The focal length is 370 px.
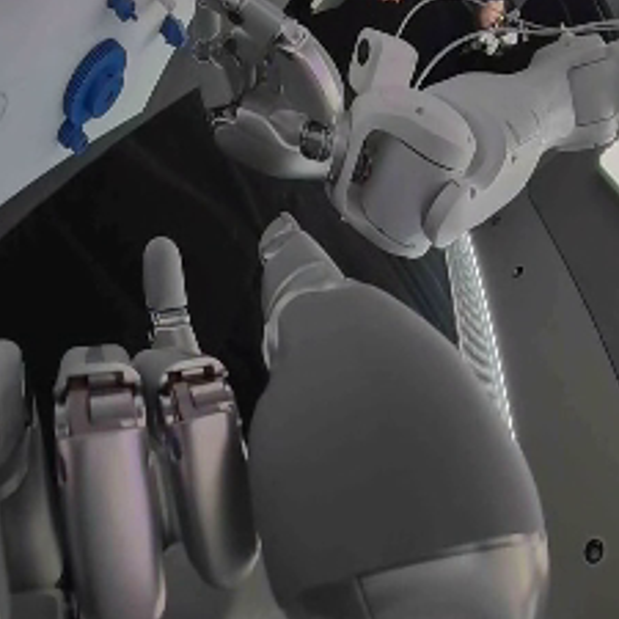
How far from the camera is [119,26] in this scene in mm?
221

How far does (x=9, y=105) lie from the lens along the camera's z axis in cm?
15.8

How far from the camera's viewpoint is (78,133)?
0.241 metres

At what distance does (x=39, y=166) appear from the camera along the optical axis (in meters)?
0.241

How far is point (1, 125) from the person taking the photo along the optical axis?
161mm

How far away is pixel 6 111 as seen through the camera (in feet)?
0.518

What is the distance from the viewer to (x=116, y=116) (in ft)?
1.107

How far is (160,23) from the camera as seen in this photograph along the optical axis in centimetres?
28.0

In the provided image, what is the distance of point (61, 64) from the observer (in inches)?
7.17
